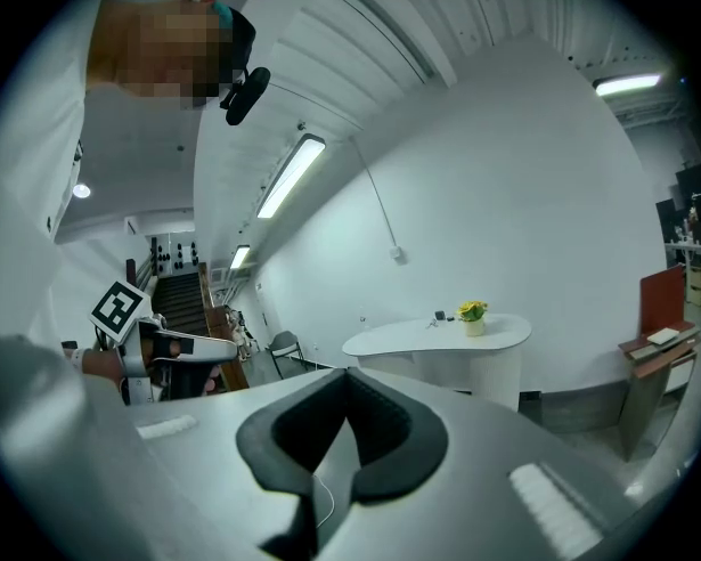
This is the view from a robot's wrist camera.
Need depth of the surface at (325, 163) from the camera. (in inches)

The estimated depth of the surface at (325, 163) from the camera is 69.0 inches.

How far off is the surface at (239, 220) from the surface at (443, 346) (inches)?

The straight-line distance between the surface at (443, 346) and the surface at (239, 220) is 113.9 inches.

What's the z-distance of the surface at (391, 335) from the camera (inches)?

In this image, the depth of the surface at (391, 335) is roughly 45.9 inches.

